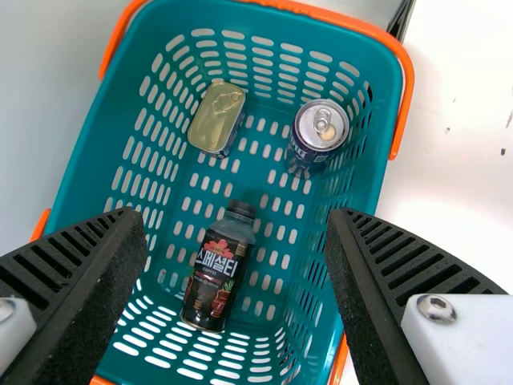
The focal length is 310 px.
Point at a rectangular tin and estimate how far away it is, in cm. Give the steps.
Pixel: (216, 116)
Edge pixels: (203, 151), (232, 84)
Span in the image = sqrt((232 - 203)^2 + (151 - 84)^2) = 73 px
Physical span ≈ 10.4 cm
Distance from the camera = focal length * physical span / span in the image = 310 * 10.4 / 73 = 44.2 cm
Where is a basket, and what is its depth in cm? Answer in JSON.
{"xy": [84, 172], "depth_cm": 27.8}
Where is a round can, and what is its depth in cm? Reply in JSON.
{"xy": [320, 127], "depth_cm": 31.5}
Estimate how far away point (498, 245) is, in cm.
30.3
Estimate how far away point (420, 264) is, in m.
0.084
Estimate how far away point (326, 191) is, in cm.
39.7
